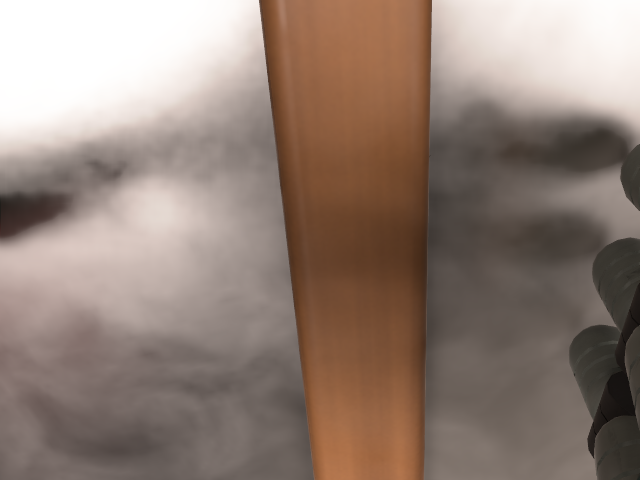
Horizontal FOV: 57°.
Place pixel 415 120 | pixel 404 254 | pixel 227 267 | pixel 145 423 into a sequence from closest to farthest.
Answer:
pixel 415 120, pixel 404 254, pixel 227 267, pixel 145 423

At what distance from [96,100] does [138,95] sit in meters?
0.014

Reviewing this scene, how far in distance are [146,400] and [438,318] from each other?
0.133m

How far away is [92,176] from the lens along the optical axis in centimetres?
20.9

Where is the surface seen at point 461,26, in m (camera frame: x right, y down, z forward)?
(0.045, -0.069, 0.189)

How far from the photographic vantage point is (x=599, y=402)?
197mm

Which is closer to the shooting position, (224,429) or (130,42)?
(130,42)

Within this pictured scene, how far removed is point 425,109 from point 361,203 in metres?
0.036

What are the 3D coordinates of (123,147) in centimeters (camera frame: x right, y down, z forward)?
(-6.8, -3.2, 20.4)

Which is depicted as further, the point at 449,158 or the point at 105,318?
the point at 105,318

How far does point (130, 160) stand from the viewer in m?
0.207

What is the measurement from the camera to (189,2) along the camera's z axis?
183mm

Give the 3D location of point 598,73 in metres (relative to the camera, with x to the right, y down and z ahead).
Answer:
(0.093, -0.056, 0.197)

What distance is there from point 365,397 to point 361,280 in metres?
0.055

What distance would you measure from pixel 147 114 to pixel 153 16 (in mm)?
32

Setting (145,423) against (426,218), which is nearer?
(426,218)

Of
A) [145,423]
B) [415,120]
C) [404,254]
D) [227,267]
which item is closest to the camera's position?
[415,120]

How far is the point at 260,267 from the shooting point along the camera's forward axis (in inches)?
9.03

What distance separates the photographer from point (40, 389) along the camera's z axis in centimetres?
25.6

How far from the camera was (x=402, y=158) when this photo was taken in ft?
0.607

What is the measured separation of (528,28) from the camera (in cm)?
18.9

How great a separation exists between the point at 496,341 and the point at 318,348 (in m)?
0.082

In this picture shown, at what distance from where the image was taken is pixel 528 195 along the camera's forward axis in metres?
0.218
